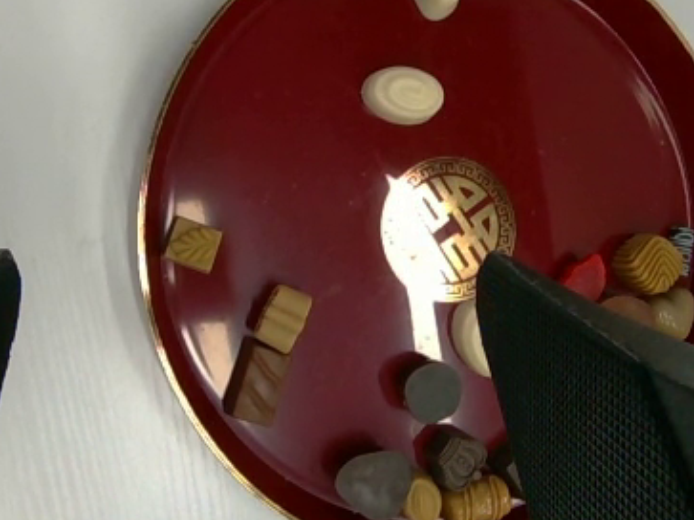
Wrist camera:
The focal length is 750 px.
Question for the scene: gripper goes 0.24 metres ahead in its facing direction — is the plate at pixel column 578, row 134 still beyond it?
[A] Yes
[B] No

B

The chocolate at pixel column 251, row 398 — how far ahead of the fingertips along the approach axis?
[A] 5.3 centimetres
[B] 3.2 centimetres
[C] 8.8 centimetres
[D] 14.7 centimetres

A

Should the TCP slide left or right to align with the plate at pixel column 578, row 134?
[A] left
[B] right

B

